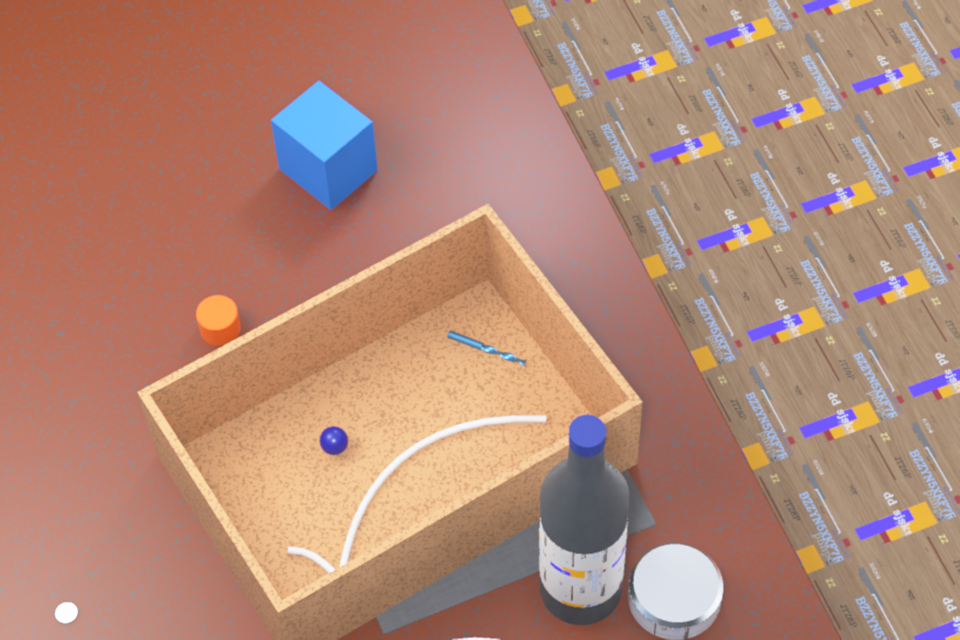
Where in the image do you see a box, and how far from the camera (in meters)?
(324, 144), 2.192 meters

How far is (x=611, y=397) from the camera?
2038 mm

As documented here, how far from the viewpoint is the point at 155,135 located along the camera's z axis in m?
2.309

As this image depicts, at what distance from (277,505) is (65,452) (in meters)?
0.216

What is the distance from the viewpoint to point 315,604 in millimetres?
1922

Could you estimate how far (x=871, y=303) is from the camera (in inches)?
116.16

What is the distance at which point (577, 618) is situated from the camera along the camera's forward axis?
1.995 meters

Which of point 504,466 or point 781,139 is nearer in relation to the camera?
point 504,466

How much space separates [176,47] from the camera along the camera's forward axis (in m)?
2.369

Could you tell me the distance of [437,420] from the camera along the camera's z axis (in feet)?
6.955

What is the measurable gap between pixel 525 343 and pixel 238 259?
308 millimetres

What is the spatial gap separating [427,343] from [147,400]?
0.303 m

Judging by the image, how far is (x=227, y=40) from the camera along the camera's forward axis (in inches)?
93.42

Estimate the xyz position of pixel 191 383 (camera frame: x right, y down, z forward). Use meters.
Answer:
(-0.267, 0.059, 2.034)

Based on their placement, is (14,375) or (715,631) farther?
(14,375)

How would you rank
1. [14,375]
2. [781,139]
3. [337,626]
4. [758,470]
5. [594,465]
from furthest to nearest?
[781,139]
[758,470]
[14,375]
[337,626]
[594,465]

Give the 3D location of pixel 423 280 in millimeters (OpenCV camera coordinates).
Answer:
(-55, -38, 2132)

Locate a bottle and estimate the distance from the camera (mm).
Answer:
(583, 529), 1845 mm

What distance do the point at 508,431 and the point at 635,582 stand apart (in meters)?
0.211
